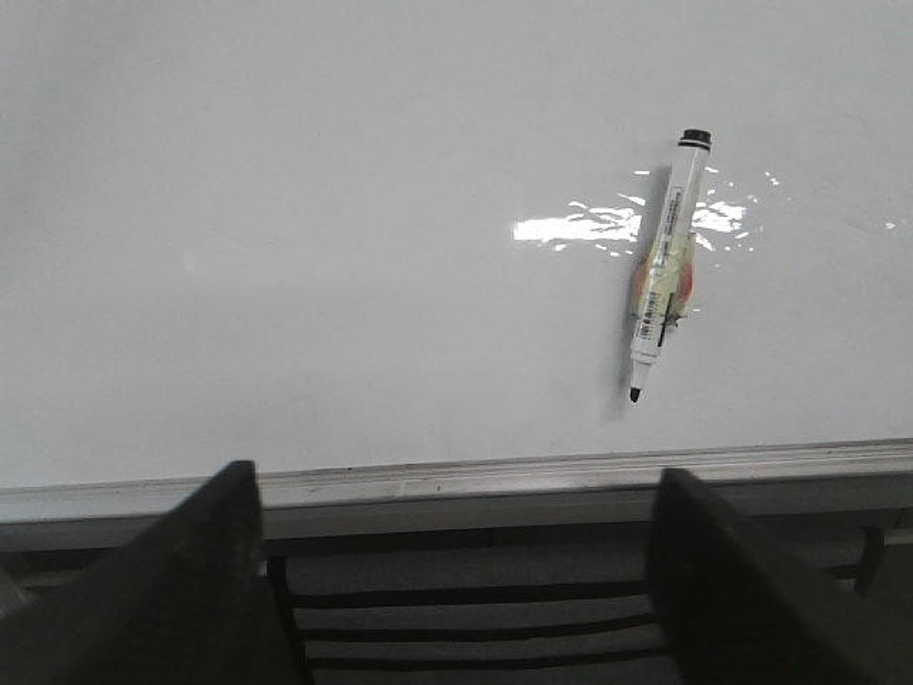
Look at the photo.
the marker pen lateral side relative to the gripper ... Right
the whiteboard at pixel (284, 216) side-to-side offset from the jaws ... Left 88 millimetres
